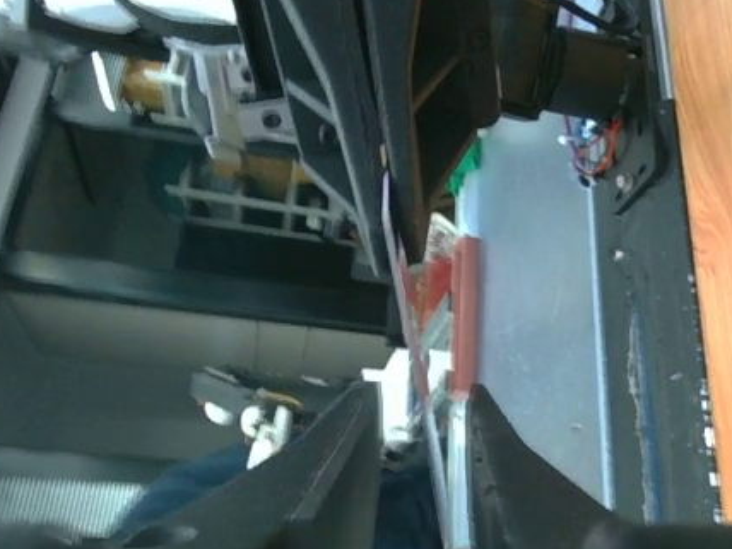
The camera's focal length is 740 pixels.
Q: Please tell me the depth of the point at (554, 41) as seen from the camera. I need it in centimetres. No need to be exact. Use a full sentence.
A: The z-distance from the camera to the point at (554, 41) is 51 centimeters.
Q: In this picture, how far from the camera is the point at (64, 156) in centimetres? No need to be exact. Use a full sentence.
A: From the viewpoint of this photo, the point at (64, 156) is 516 centimeters away.
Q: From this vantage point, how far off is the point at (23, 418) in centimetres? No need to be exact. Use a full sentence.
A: By my estimate, the point at (23, 418) is 407 centimeters from the camera.
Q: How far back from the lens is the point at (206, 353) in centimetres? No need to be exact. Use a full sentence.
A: The point at (206, 353) is at a depth of 458 centimeters.
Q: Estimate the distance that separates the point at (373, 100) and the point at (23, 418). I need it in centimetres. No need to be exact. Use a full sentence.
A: The straight-line distance between the point at (373, 100) and the point at (23, 418) is 438 centimeters.
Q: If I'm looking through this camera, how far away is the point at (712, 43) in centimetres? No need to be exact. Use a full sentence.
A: In camera coordinates, the point at (712, 43) has a depth of 44 centimeters.
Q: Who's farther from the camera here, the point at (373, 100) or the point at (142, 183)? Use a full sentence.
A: Measured from the camera, the farther of the point at (373, 100) and the point at (142, 183) is the point at (142, 183).
